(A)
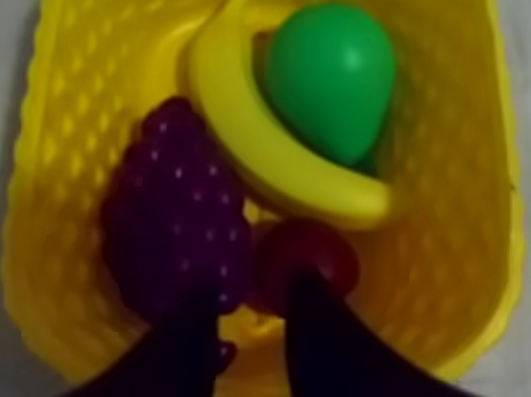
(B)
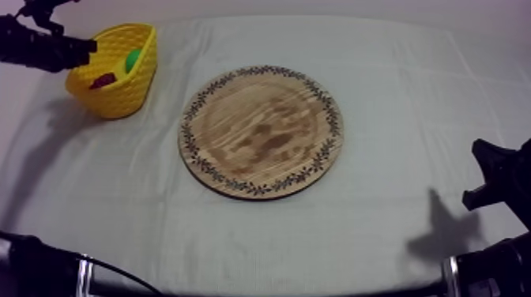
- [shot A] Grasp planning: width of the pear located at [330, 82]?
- 6.8 cm.
